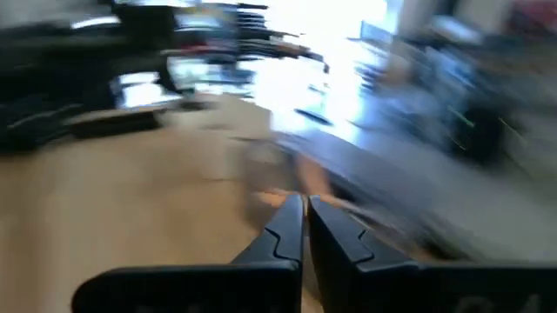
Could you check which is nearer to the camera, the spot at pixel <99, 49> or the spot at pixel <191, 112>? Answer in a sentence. The spot at pixel <99, 49> is nearer.
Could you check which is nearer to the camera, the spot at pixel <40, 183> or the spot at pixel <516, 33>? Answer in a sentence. The spot at pixel <40, 183> is nearer.
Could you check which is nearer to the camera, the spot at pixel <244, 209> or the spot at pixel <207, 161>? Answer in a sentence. The spot at pixel <244, 209> is nearer.
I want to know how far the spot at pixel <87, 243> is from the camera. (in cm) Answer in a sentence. That's 30.3 centimeters.
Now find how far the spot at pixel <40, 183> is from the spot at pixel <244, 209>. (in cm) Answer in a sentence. It comes to 32.0 centimeters.
